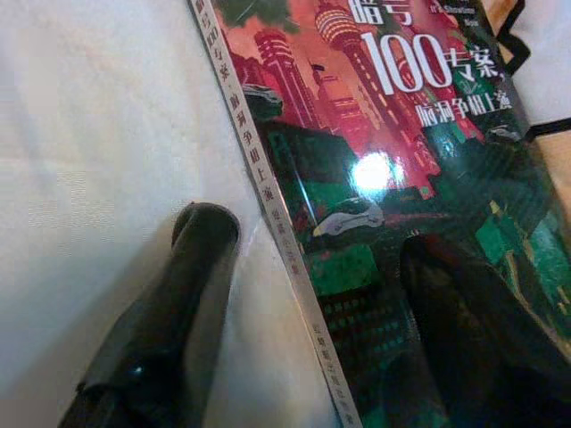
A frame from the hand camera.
[request] Work out how far the point at column 66, row 32 is from the camera's viewpoint.
[reply] 9.3 centimetres from the camera.
[request] Please tell me whether the point at column 191, row 45 or the point at column 73, row 140 is farther from the camera.
[reply] The point at column 191, row 45 is the more distant one.
[request] Depth check: is the point at column 362, row 210 in front of the point at column 542, row 235 from the camera's point of view?
[reply] yes
